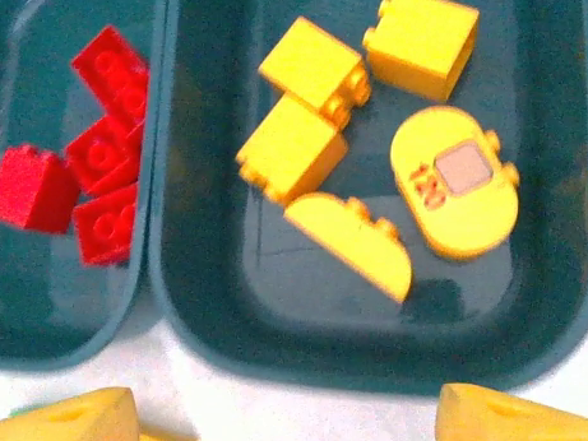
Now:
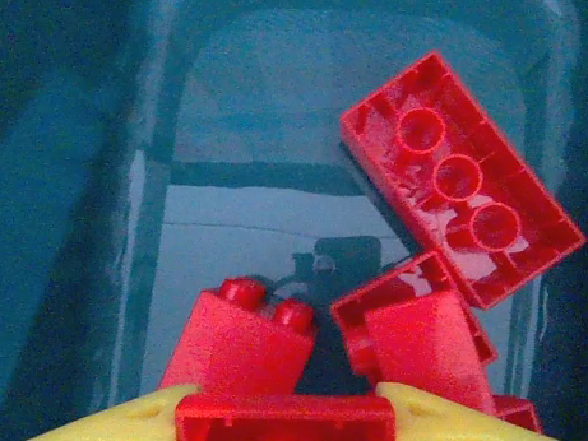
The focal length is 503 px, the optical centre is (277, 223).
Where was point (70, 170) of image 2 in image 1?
out of view
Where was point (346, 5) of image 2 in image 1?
[98, 14]
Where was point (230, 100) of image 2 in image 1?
[48, 71]
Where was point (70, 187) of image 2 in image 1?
out of view
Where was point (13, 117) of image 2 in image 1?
out of view
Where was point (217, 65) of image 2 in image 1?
[42, 55]
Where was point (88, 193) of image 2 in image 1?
out of view
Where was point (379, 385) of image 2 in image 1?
on the gripper
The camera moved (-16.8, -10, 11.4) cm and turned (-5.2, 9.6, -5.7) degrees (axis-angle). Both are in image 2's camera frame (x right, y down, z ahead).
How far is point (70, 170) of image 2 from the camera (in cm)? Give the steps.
Same point in image 1: out of view, so can't triangulate
Estimated depth: about 14.2 cm
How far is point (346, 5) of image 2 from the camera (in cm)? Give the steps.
Same point in image 1: (98, 14)
Lens distortion: small
With the camera's turn undone = (98, 14) rotated by (5.2, -9.6, 5.7) degrees = (12, -85)
Shift in x = 12 - 346 = -334 px
Pixels from centre = 12 - 277 = -265 px
Depth = (focal length * move right - pixels from centre * move ahead) / shift = (503 * (-16.8) - (-265) * 11.4) / (-334) = (-8450.4 - (-3021)) / (-334) = -5429.4 / (-334) = 16.3 cm
